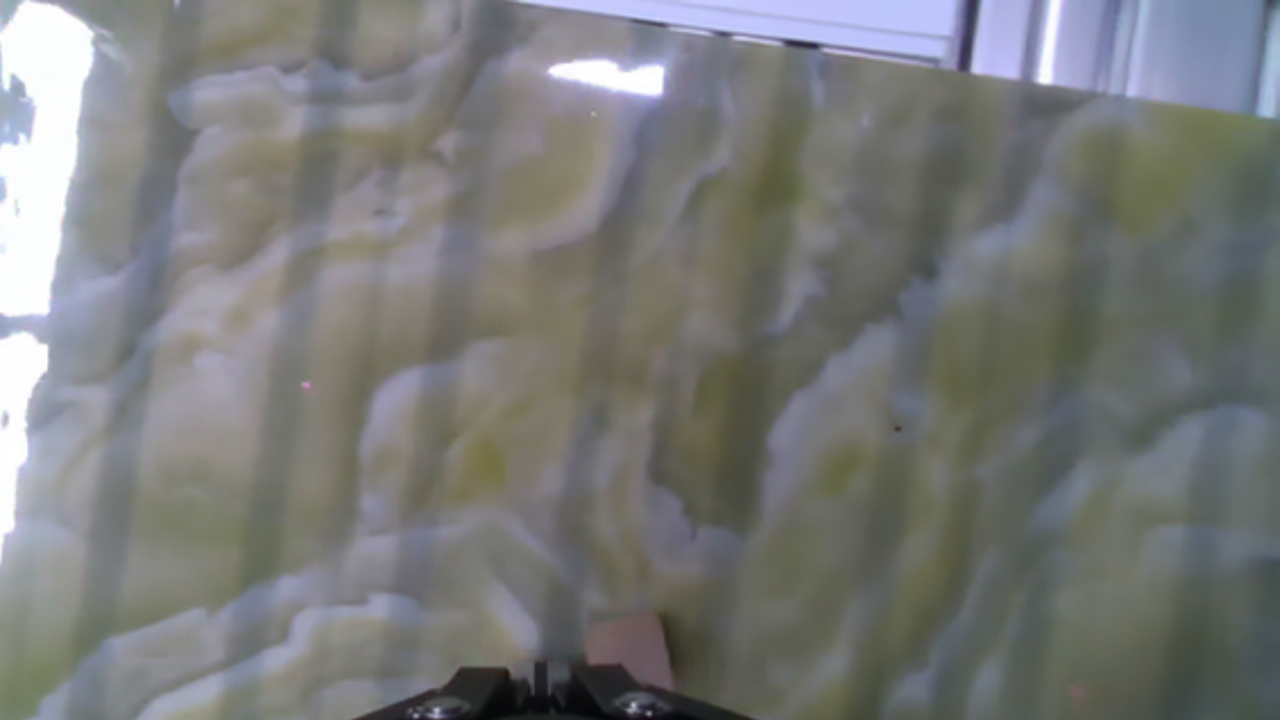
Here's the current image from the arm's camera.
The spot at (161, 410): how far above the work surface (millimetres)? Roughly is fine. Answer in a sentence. Its height is 0 millimeters.
